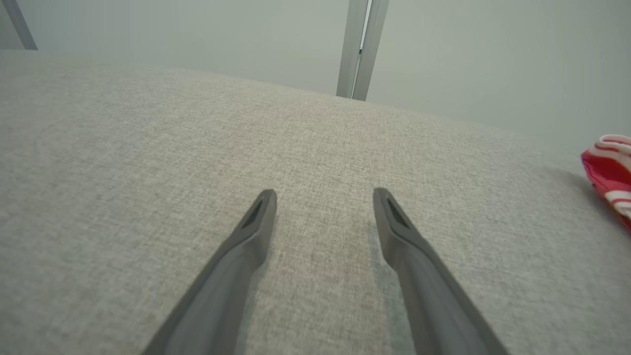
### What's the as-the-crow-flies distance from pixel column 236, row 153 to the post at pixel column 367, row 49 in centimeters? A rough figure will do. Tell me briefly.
Around 42 centimeters, point to point.

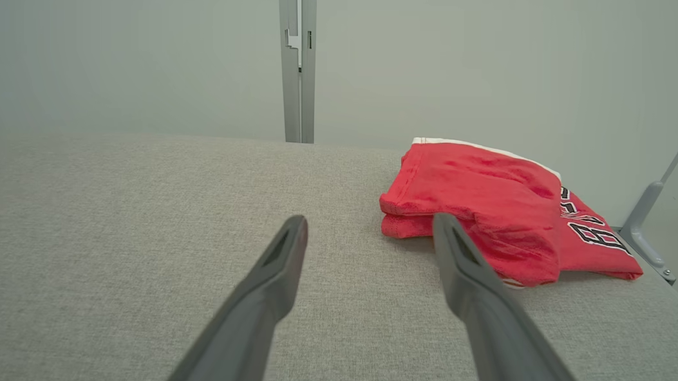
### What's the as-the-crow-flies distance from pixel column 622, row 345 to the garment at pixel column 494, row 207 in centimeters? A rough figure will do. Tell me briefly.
Around 15 centimeters, point to point.

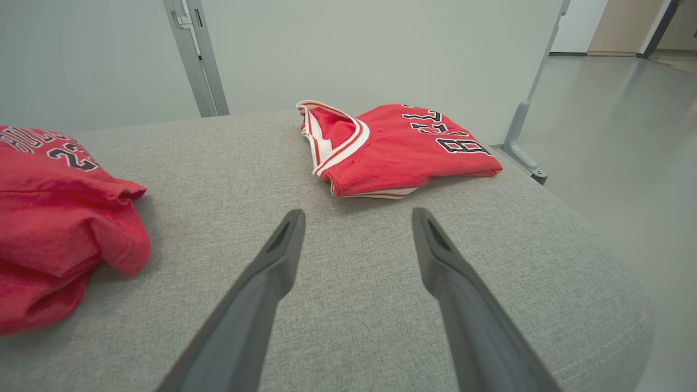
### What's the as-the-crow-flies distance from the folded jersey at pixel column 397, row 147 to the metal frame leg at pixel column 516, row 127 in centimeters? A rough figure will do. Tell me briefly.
Around 92 centimeters, point to point.

